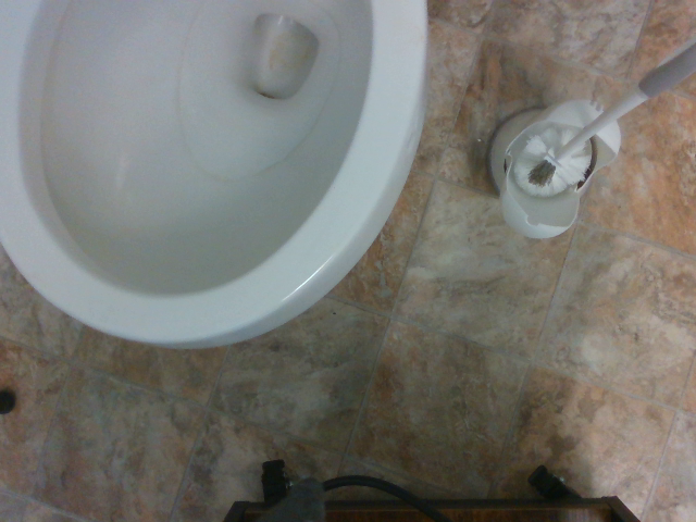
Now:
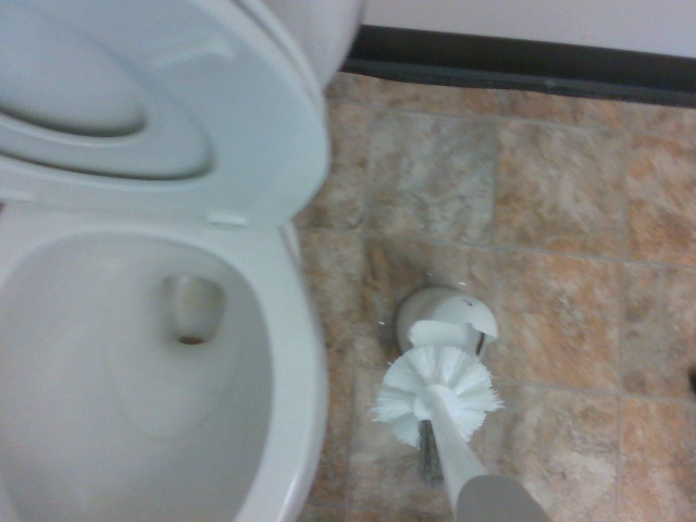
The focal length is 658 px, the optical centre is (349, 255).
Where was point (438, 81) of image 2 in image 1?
out of view
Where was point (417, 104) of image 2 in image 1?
out of view
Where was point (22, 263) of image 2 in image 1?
out of view
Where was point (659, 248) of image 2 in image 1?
out of view
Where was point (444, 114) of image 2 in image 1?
out of view
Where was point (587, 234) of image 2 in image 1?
out of view
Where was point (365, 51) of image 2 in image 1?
out of view
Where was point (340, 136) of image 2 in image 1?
out of view
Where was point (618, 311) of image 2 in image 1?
out of view
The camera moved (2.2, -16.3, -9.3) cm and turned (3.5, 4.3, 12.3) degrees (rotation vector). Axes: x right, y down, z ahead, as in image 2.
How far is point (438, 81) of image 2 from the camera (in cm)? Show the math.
In image 1: out of view, so can't triangulate
Estimated depth ~ 100.9 cm
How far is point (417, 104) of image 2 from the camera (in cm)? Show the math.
In image 1: out of view, so can't triangulate
Estimated depth ~ 100.0 cm
